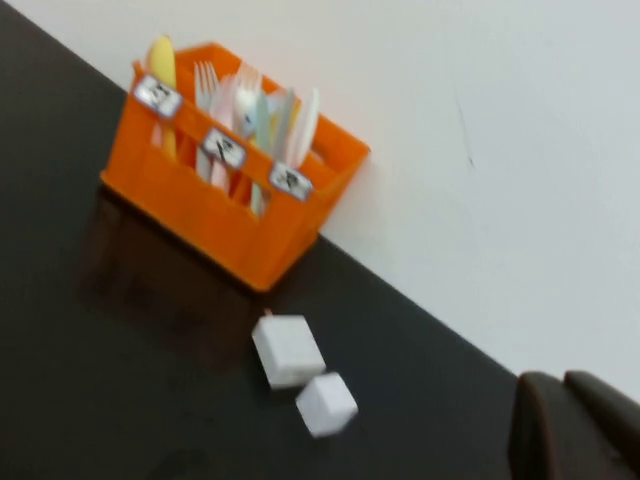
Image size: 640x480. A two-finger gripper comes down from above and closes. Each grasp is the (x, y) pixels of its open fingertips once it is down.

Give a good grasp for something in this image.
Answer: [[303, 385], [329, 441]]

